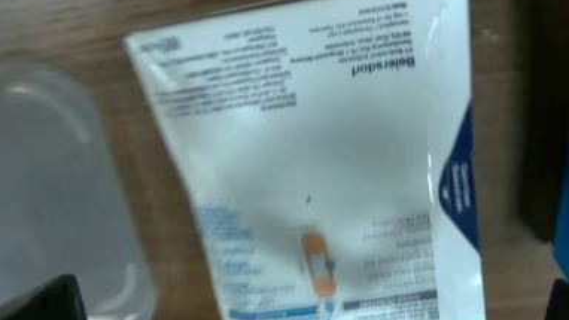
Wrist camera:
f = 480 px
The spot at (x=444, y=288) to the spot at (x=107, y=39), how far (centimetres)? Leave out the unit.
12.8
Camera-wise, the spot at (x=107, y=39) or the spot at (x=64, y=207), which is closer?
spot at (x=107, y=39)
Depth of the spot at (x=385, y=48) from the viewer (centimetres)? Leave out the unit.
10.7
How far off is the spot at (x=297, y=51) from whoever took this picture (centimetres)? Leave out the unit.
10.9
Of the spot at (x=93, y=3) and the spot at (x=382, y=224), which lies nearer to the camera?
spot at (x=382, y=224)
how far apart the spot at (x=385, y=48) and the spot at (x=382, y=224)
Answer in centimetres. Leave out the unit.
4.7
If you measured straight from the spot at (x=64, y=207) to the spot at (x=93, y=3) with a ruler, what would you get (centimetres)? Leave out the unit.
8.0
